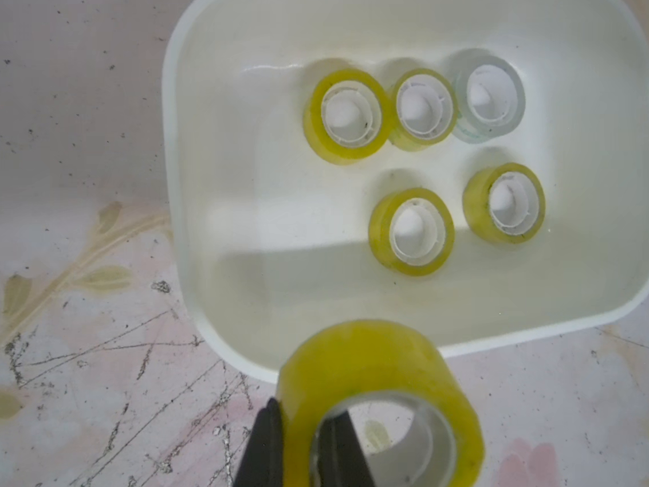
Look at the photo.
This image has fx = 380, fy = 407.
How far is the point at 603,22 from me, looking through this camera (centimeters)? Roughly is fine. That's 21 centimeters.
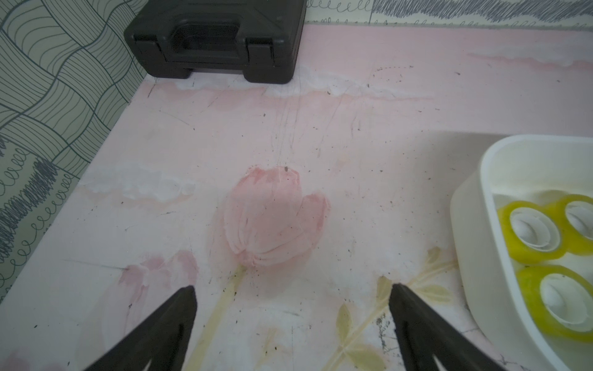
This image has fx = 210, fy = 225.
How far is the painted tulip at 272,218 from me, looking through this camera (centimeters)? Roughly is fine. That's 22 centimeters.
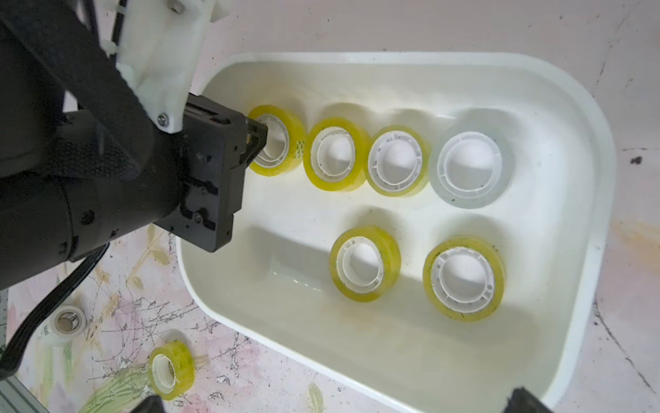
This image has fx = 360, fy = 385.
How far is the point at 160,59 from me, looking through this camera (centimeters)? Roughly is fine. That's 17 centimeters.
